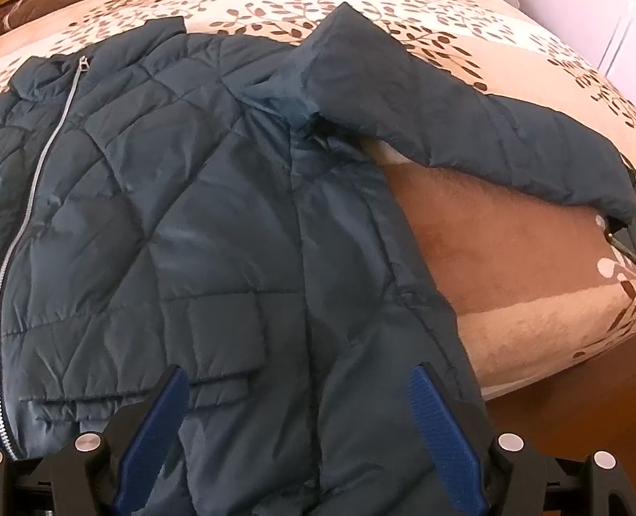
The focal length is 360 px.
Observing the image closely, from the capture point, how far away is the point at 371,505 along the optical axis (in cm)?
12.7

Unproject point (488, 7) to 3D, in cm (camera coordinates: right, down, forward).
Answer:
(43.4, -63.4, 66.5)

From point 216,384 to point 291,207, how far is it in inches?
4.44

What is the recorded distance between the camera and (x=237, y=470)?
0.150 m

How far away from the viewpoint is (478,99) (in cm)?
31.0

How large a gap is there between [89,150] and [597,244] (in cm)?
45.2

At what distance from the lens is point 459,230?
0.811ft

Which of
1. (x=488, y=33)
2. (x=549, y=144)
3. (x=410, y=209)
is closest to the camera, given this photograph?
(x=410, y=209)

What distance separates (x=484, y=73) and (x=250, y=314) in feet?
1.418

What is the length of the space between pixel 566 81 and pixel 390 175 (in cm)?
47.8

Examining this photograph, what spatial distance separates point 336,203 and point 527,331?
157 millimetres

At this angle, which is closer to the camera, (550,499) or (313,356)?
(550,499)

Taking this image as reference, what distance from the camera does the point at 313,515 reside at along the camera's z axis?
5.26 inches

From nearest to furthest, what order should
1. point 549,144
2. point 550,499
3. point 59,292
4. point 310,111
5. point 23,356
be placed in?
1. point 550,499
2. point 23,356
3. point 59,292
4. point 310,111
5. point 549,144

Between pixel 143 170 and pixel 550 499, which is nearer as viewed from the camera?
pixel 550 499

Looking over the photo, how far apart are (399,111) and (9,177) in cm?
32.9

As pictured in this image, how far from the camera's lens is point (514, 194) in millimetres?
273

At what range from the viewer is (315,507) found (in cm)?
13.8

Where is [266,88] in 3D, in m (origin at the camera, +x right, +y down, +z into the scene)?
(-0.038, -0.129, 0.251)

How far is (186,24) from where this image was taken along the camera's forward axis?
1.430 ft

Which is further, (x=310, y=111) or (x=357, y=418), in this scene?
(x=310, y=111)

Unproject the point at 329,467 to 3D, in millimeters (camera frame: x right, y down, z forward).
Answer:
(6, 100, 151)

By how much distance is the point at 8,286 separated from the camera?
0.545 ft
